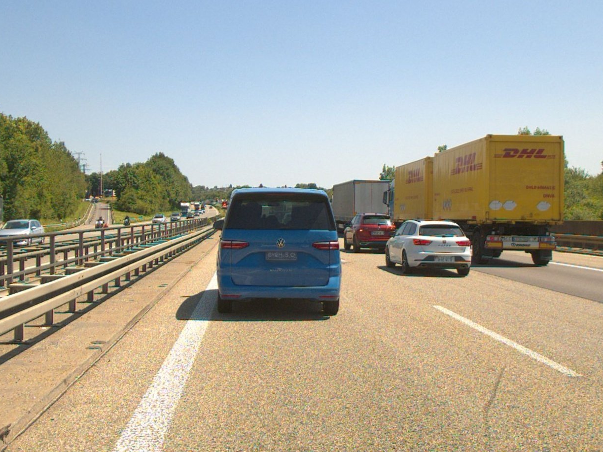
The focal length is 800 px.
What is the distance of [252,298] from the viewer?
37.3 feet

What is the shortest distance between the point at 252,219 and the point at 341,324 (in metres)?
1.94

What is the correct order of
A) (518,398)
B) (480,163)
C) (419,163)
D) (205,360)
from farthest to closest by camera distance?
(419,163), (480,163), (205,360), (518,398)

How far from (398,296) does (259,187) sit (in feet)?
14.8

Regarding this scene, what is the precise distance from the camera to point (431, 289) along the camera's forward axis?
16583mm

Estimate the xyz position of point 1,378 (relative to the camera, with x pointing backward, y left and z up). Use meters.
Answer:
(-6.65, 2.53, -1.23)

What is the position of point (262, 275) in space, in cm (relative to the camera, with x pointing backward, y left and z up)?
(-1134, 56, -67)

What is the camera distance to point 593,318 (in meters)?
12.5

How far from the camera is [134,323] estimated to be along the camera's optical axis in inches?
422

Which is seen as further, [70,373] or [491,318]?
[491,318]

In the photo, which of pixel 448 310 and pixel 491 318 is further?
pixel 448 310

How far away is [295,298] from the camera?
11.3 meters

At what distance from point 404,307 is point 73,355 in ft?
21.9

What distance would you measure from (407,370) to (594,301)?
8366 millimetres

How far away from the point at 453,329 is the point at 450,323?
1.83ft

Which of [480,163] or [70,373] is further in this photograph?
[480,163]

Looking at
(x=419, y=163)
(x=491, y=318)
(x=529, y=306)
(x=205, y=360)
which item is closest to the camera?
(x=205, y=360)

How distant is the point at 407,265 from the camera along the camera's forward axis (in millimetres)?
21344

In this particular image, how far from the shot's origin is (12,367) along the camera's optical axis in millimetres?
7185

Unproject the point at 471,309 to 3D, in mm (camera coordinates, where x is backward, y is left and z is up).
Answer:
(-13209, -2790, -1306)

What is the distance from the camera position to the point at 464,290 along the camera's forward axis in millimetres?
16588

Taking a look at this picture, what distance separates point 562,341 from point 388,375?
11.2 feet

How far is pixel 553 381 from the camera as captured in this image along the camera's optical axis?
749cm
